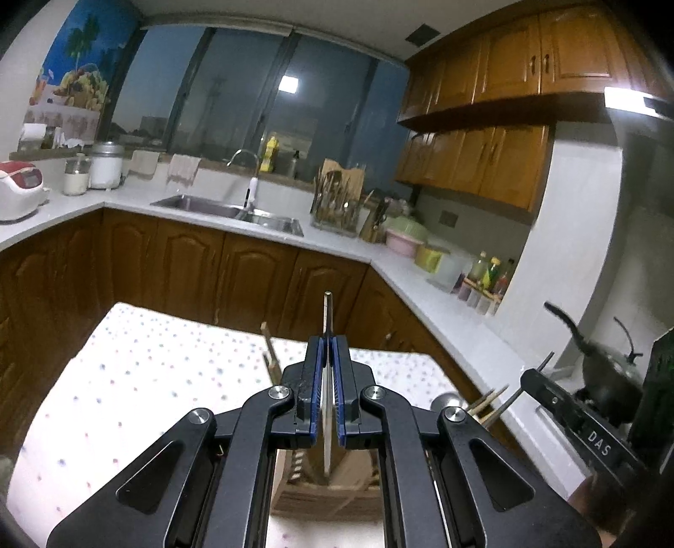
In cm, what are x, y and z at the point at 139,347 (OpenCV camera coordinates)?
(-33.1, 12.6, 36.7)

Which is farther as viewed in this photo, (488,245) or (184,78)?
(184,78)

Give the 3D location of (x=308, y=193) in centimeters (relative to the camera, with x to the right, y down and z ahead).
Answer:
(-10.2, -54.4, 163.4)

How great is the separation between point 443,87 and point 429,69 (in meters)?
0.33

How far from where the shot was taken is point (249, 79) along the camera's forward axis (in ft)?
4.68

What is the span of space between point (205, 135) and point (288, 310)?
4.471 feet

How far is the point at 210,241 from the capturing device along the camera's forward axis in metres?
1.12

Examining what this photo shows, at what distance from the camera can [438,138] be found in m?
1.30

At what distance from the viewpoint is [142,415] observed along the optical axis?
0.842ft

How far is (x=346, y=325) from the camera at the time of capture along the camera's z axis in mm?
1417

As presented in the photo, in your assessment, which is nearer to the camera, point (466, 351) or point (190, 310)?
point (466, 351)

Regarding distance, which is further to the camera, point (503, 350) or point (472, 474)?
point (503, 350)

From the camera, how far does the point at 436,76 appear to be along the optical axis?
44.53 inches

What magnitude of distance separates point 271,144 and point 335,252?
83.3 centimetres

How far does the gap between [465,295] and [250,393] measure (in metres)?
1.00

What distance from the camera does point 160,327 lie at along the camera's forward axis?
0.44m

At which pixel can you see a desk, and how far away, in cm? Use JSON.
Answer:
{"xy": [139, 363], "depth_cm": 33.8}

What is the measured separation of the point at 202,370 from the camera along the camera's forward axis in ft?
1.27
